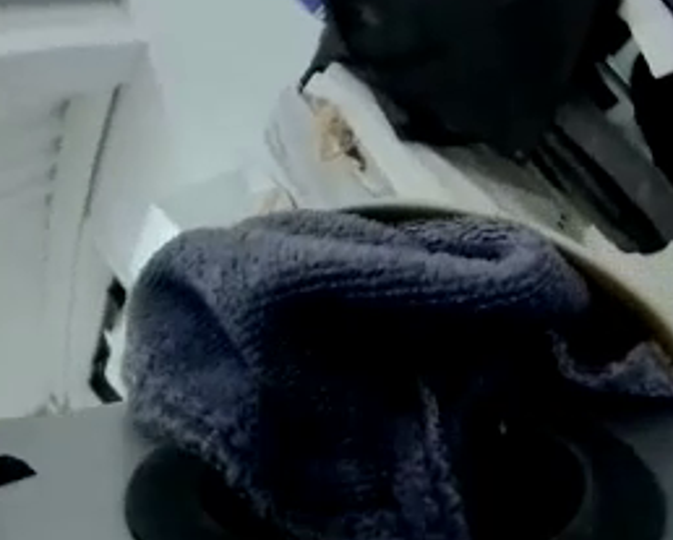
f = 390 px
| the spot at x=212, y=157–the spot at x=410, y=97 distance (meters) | 1.017 |
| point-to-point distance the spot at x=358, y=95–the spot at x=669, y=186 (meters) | 0.600 |
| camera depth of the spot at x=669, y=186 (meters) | 0.508 |
